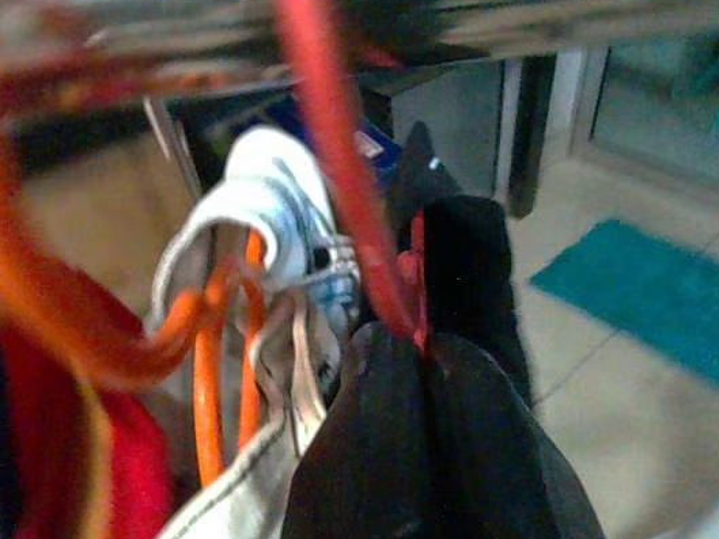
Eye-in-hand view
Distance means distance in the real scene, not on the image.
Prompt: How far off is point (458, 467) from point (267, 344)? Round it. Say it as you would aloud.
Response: eight centimetres

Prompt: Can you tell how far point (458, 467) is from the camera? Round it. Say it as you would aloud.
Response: six centimetres

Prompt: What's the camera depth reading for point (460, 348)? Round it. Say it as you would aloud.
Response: eight centimetres

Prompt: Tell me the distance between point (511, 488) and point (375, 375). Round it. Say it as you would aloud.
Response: two centimetres

